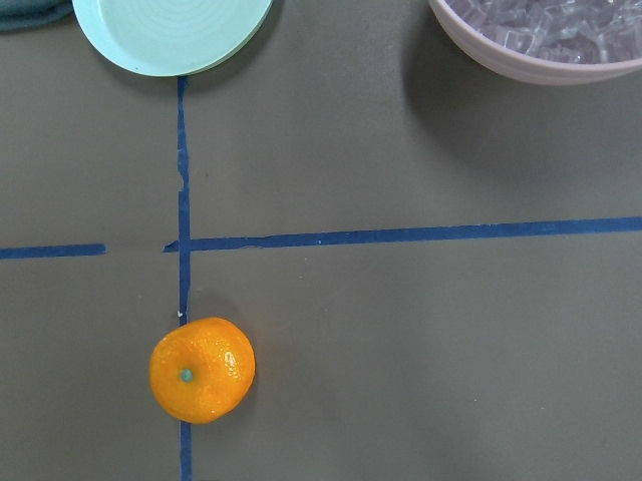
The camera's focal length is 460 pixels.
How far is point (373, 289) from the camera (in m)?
0.36
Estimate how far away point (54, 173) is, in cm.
41.1
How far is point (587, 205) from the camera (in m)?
0.34
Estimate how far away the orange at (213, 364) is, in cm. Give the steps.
Actual span ~ 7.4 cm
Endpoints: (155, 394), (251, 346)
Span in the image = sqrt((251 - 155)**2 + (394 - 346)**2) = 107 px
Distance = focal length * actual span / span in the image = 460 * 7.4 / 107 = 31.8 cm
